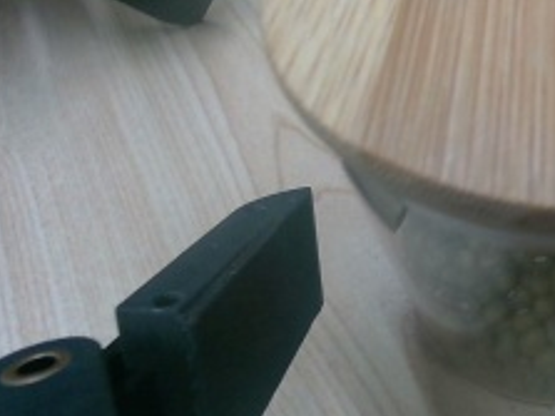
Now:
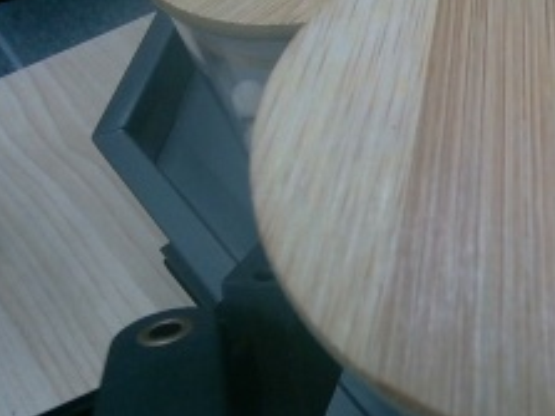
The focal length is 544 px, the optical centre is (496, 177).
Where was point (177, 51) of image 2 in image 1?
out of view
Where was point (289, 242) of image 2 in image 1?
moved
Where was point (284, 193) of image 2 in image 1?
moved
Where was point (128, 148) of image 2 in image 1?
out of view
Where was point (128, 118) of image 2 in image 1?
out of view
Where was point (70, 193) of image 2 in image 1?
out of view
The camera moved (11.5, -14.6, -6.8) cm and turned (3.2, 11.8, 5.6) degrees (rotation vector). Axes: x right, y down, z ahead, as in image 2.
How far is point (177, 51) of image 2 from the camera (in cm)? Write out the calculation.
Same point in image 1: out of view, so can't triangulate
Depth ≈ 18.6 cm
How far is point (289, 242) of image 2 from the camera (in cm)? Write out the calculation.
Same point in image 1: it moved, so can't triangulate
Depth ≈ 5.8 cm
